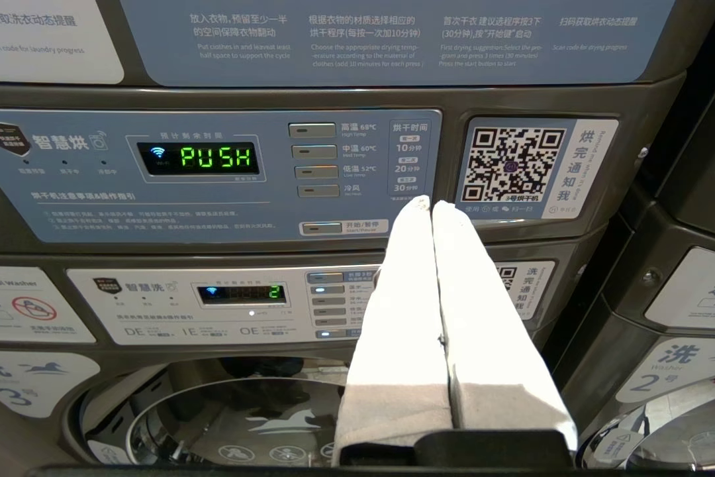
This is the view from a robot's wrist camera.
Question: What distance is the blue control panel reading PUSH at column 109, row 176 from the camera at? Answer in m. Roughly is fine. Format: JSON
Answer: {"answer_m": 0.27}

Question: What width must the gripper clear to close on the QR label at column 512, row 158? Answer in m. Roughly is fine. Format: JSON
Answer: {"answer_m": 0.06}

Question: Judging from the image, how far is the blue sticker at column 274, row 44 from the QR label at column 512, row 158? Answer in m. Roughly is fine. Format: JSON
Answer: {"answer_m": 0.17}

